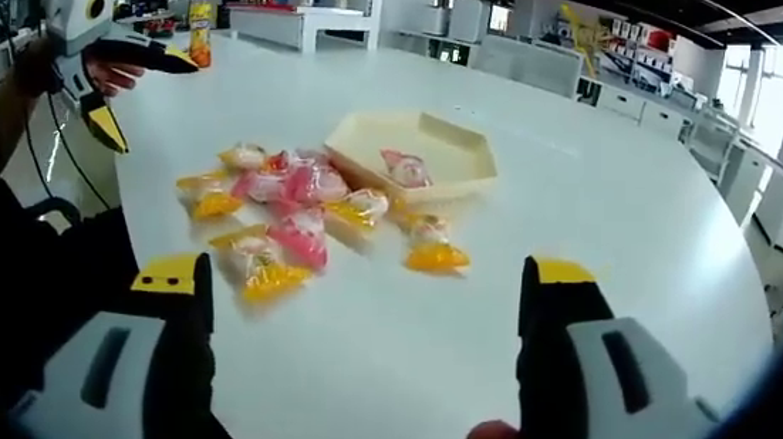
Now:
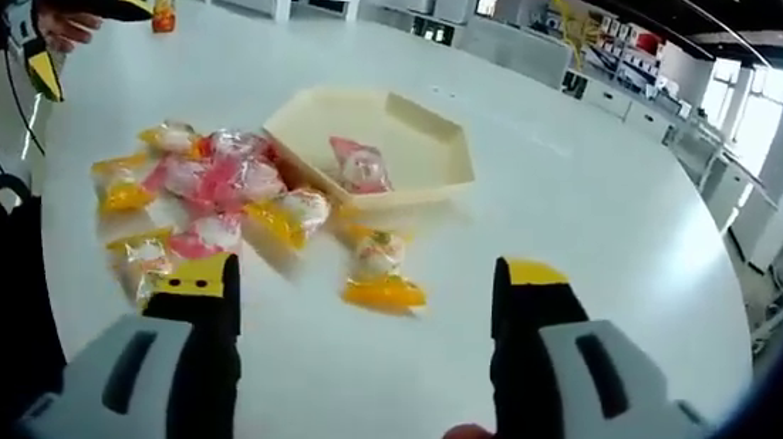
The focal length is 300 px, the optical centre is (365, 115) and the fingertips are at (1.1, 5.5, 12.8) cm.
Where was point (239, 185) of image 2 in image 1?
[315, 188]
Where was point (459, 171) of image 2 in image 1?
[485, 169]
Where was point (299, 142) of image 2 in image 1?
[357, 154]
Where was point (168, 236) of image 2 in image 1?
[263, 229]
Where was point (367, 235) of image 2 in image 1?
[419, 218]
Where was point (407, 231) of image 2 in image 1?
[448, 216]
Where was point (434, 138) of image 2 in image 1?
[462, 148]
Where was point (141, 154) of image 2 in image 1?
[220, 171]
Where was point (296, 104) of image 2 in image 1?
[346, 125]
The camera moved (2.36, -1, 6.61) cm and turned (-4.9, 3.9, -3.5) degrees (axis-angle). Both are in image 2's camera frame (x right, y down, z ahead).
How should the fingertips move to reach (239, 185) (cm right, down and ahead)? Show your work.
In image 1: (315, 188)
Lens distortion: too large to triangulate
Estimated depth: about 19.4 cm
Right of the camera: about -8.9 cm
Down from the camera: about 4.9 cm
Offset = (right, down, depth) - fingertips = (-8.9, 4.9, 19.4) - (1.1, 5.5, 12.8) = (-10.0, -0.6, 6.6) cm
Between the fingers? no
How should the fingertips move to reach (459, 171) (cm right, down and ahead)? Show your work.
In image 1: (485, 169)
Lens distortion: too large to triangulate
Estimated depth: about 27.2 cm
Right of the camera: about 8.9 cm
Down from the camera: about 5.3 cm
Offset = (right, down, depth) - fingertips = (8.9, 5.3, 27.2) - (1.1, 5.5, 12.8) = (7.8, -0.2, 14.4) cm
Between the fingers? no
